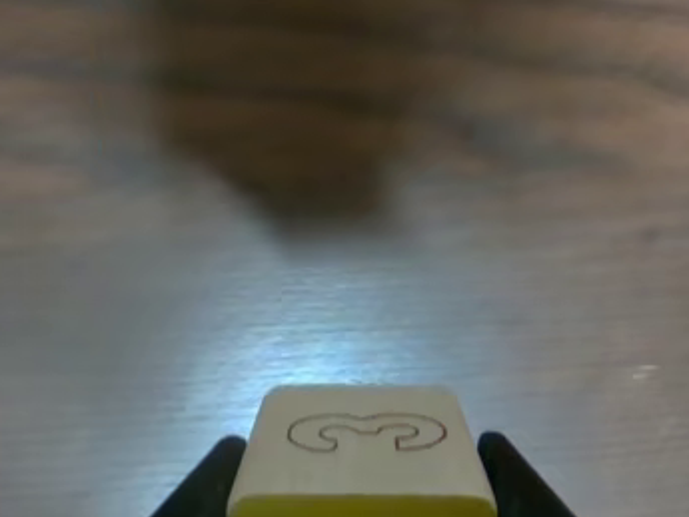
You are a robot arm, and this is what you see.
How far does pixel (258, 256) lie from the point of view of this shot? Answer: 144 mm.
Please identify which of pixel (588, 26) and pixel (602, 514) is nearest the camera. Answer: Pixel (588, 26).
Under 60 mm from the camera, pixel (350, 114)? Answer: No.
I'd like to know which is nearer the camera: pixel (496, 354) or pixel (282, 460). Answer: Pixel (282, 460).
Depth to pixel (596, 52), please. Answer: 139 mm.
Say how far pixel (588, 26) is from pixel (282, 460). Answer: 112 mm.
